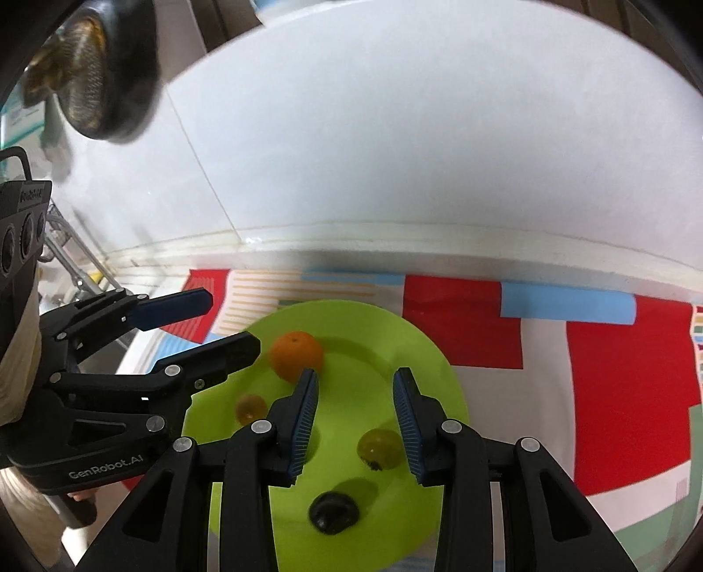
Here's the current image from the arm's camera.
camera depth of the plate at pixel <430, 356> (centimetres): 18.1
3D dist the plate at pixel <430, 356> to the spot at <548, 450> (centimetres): 11.6
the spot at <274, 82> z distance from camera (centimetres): 13.9
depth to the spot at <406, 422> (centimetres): 8.5
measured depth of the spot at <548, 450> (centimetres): 13.2
